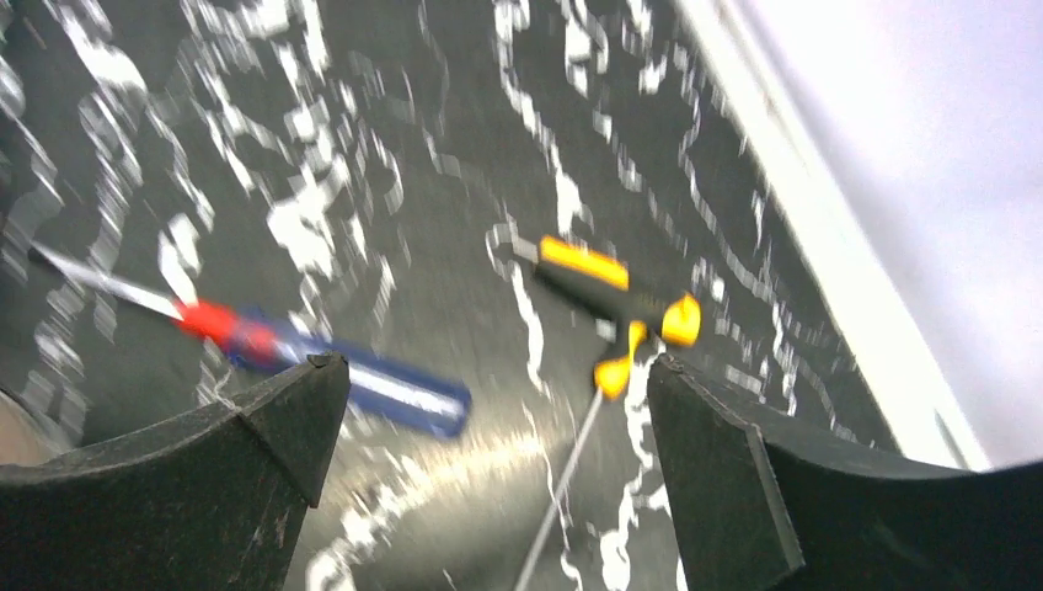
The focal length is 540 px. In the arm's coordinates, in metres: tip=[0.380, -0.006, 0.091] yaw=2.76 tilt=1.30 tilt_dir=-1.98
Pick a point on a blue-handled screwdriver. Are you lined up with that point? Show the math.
Blue-handled screwdriver: at (422, 400)
Going straight down, the gripper lands at: (486, 422)
Gap right in the picture ≈ -0.026 m
Gap up in the picture ≈ 0.005 m
Picture right, in the arm's axes = (cos(yaw), sin(yaw)) = (cos(2.76), sin(2.76)) = (-0.928, 0.372)
Picture up, in the arm's axes = (-sin(yaw), cos(yaw)) = (-0.372, -0.928)
Move = gap right × picture right + gap up × picture up = -0.026 × (-0.928, 0.372) + 0.005 × (-0.372, -0.928) = (0.022, -0.014) m
Goal = tip + move = (0.380, -0.006) + (0.022, -0.014) = (0.402, -0.020) m
Length of the move = √(0.022² + (-0.014)²) = 0.026 m
Lined up (within 0.02 m)? 0.026 ≥ 0.02, so no
